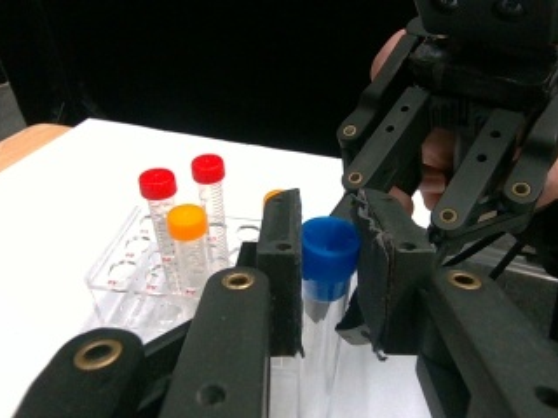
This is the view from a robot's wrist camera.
<question>Centring the orange cap at (185, 215) horizontally in the frame: does it need to travel right or left?</question>
<answer>Right.</answer>
<question>To get the blue cap at (330, 232) over to the orange cap at (185, 215), would it have to go right or left in the image?</question>
<answer>Left.</answer>
<question>Toward the blue cap at (330, 232): does the orange cap at (185, 215) go closer to the camera or farther from the camera?</question>
<answer>Closer.</answer>
<question>Is the orange cap at (185, 215) less than 1cm in width? Yes or no?</question>
<answer>No.</answer>
